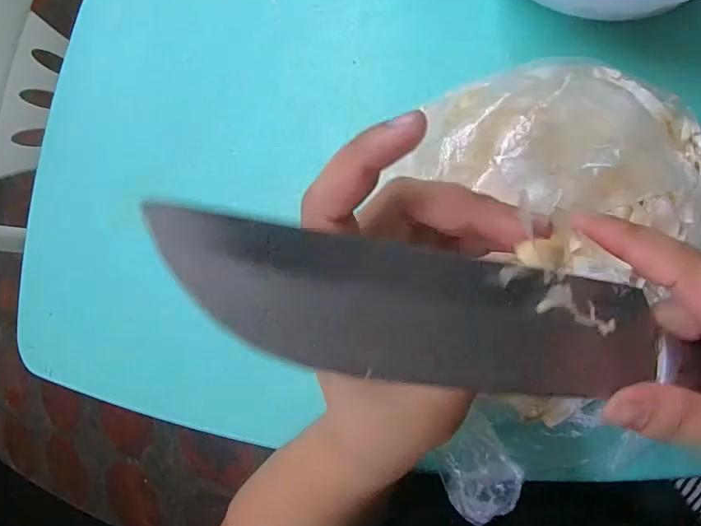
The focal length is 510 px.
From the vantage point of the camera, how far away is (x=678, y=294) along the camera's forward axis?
138mm

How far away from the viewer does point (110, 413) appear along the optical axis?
1.29 meters

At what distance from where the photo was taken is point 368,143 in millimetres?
147

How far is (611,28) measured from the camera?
0.28m

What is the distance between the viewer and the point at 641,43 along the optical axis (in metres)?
0.27

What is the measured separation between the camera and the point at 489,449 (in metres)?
0.22

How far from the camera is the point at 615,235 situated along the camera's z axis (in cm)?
15.0

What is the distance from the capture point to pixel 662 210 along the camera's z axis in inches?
8.44

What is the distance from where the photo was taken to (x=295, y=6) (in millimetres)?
391
